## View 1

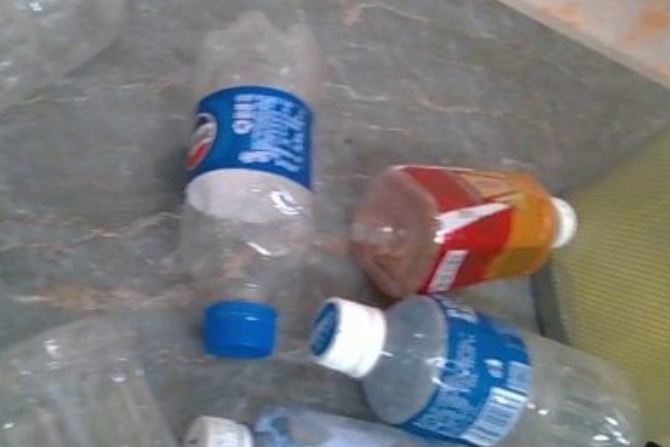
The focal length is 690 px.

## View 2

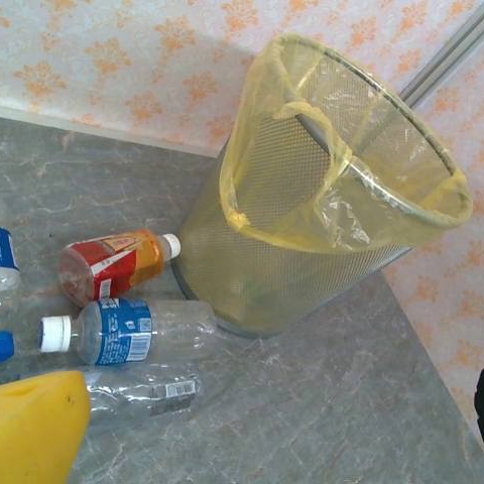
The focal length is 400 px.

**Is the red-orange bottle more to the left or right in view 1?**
Right

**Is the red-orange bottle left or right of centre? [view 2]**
Left

